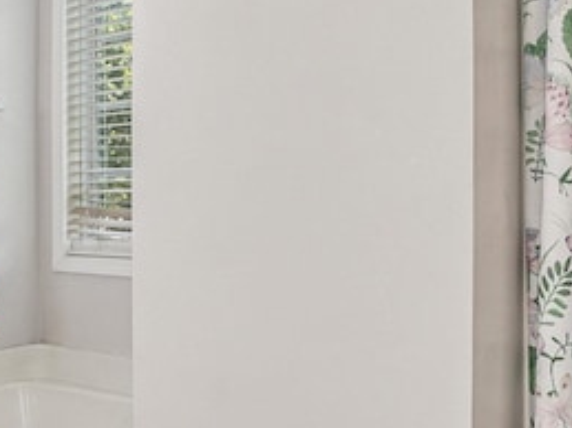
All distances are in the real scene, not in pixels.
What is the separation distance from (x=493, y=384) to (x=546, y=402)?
0.22 ft

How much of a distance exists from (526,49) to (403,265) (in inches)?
13.6

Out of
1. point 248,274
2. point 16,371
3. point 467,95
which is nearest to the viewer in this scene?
point 467,95

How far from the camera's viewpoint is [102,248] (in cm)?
279

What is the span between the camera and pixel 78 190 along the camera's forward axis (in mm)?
2873

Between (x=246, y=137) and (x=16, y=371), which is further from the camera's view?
(x=16, y=371)

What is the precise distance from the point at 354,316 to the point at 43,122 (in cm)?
235

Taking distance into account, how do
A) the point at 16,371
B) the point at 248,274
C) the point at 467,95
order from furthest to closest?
the point at 16,371 > the point at 248,274 > the point at 467,95

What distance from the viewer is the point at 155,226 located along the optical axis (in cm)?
113

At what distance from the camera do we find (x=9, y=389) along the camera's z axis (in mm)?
2713

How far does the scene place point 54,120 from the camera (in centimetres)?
288

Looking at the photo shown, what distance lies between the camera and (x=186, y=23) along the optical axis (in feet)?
3.56

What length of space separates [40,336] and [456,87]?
252 cm

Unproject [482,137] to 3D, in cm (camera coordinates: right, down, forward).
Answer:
(24, -9, 88)

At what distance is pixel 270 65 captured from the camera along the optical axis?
39.2 inches

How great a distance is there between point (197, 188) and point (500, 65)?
460 mm

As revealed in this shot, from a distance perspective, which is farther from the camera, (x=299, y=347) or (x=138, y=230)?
(x=138, y=230)

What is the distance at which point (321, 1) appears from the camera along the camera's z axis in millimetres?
947

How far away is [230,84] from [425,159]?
0.32m

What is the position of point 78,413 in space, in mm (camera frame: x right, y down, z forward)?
(-789, 756, 2659)

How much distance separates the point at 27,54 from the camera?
9.47 ft

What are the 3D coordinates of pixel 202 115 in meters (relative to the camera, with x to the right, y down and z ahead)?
(-0.13, -0.15, 1.07)

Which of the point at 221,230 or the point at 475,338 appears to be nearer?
the point at 475,338
